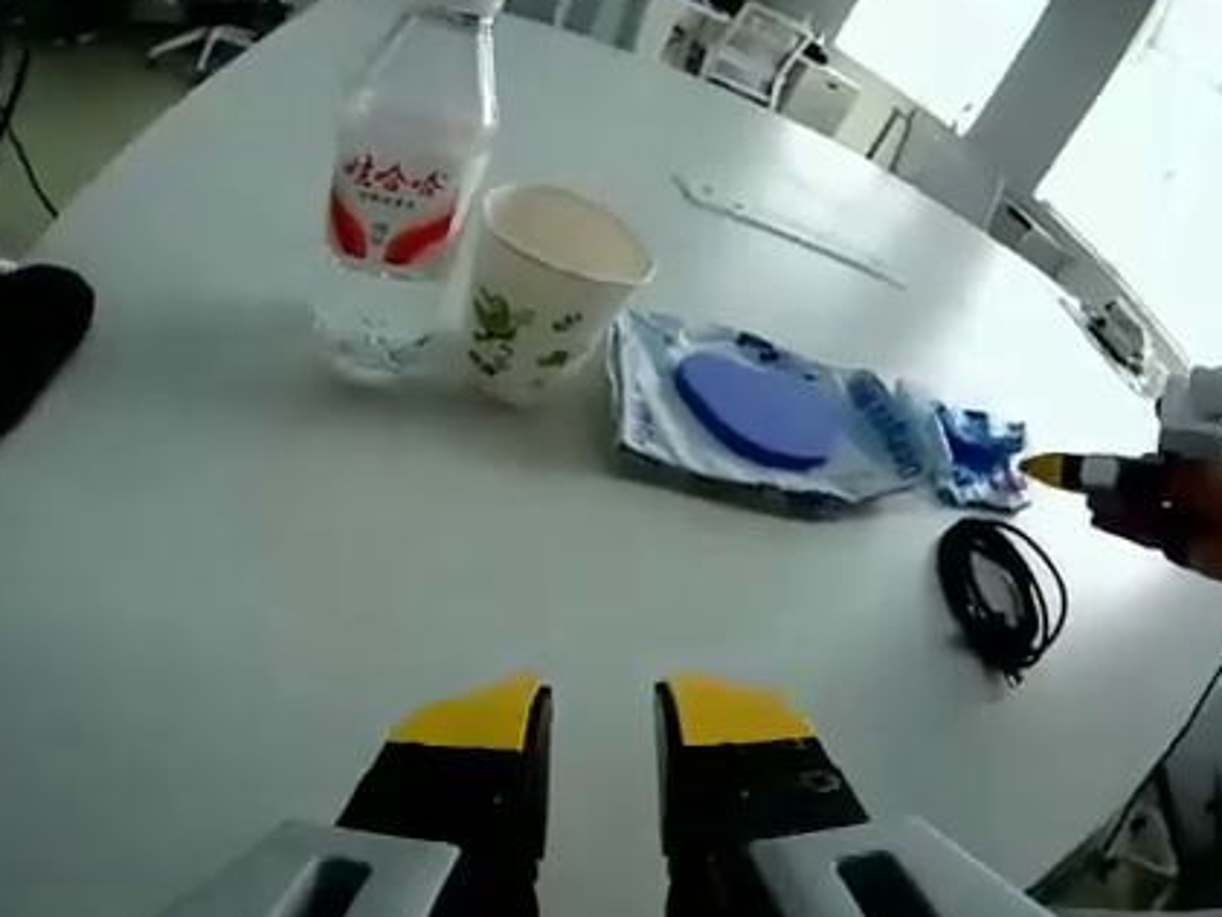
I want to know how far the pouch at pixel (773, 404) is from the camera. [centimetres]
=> 33.1 cm
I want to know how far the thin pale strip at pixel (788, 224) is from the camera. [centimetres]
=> 59.6 cm
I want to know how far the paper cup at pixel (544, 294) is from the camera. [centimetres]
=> 22.3 cm
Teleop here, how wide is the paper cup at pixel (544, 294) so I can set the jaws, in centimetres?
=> 5.9 cm
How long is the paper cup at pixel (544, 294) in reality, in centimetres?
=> 9.4 cm
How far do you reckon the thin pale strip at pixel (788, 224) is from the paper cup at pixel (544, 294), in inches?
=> 18.0 in
